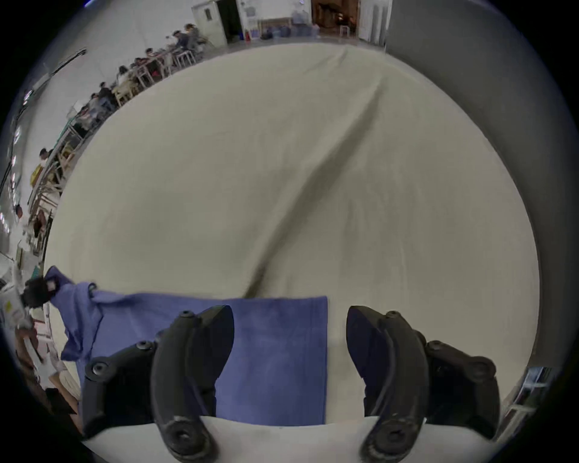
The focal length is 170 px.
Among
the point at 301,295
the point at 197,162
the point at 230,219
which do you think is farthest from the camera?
the point at 197,162

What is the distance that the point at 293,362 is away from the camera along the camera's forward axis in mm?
128

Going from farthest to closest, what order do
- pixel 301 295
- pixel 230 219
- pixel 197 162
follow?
pixel 197 162 → pixel 230 219 → pixel 301 295

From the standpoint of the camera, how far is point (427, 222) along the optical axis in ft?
0.518

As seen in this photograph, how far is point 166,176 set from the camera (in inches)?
8.52

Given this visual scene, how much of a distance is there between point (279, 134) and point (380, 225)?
0.598 ft

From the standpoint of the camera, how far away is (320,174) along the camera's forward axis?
0.190 metres

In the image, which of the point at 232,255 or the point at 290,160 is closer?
the point at 232,255

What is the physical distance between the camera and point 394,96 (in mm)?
262

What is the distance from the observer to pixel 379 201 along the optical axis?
0.173 metres

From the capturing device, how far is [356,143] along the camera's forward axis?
8.15 inches

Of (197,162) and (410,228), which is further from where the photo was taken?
(197,162)

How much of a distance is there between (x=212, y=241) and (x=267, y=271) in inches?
2.74

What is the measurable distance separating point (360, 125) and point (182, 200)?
0.283 m

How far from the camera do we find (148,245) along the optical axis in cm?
17.6

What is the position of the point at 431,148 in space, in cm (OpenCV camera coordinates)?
(23.7, -13.9, 19.9)

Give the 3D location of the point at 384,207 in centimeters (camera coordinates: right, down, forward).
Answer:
(10.4, -2.7, 17.0)

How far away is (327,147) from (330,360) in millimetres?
243

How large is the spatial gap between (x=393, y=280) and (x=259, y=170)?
192 mm

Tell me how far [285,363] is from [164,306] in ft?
0.511

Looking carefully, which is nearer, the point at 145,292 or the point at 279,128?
the point at 145,292

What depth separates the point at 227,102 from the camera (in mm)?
281

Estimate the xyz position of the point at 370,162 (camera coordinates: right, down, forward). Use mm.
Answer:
(104, -90, 193)
